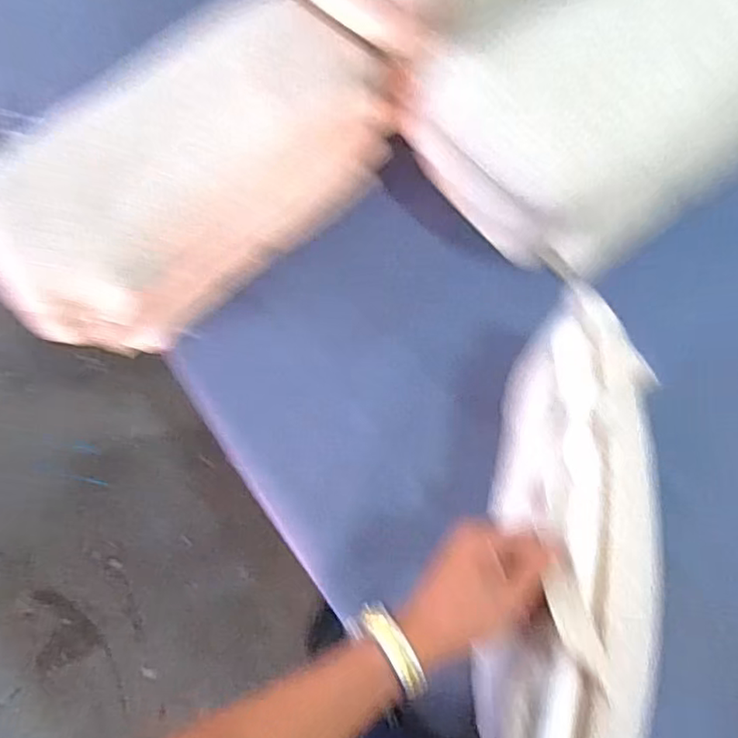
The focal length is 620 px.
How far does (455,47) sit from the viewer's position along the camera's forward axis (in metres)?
0.601

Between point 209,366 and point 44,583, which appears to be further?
point 44,583

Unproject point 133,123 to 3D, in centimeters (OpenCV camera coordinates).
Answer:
(-23.5, -24.3, 63.6)

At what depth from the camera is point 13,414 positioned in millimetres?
1503

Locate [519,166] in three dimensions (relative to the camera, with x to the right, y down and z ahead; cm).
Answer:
(13.9, -18.5, 59.1)

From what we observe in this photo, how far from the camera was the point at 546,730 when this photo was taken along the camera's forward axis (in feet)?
1.286

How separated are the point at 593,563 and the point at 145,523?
1.204m

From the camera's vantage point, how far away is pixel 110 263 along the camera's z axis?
62.7 cm

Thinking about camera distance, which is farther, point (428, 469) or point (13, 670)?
point (13, 670)

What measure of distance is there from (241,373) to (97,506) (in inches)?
37.09

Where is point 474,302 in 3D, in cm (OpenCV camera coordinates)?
(11.6, -7.1, 68.8)

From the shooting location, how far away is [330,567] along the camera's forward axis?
608mm

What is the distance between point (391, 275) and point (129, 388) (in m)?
1.001

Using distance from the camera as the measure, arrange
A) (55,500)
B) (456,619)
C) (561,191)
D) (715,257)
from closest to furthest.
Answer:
1. (456,619)
2. (561,191)
3. (715,257)
4. (55,500)

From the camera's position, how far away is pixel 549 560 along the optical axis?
0.424m

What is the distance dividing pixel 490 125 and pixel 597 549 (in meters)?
0.381

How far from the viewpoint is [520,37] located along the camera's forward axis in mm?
614

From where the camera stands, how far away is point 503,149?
1.920 ft

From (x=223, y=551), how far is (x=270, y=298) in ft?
2.830

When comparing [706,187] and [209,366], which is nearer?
[209,366]

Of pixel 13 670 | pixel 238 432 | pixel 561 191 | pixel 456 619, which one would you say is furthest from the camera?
pixel 13 670

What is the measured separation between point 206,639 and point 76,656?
28.8 centimetres

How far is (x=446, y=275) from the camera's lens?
0.702 meters
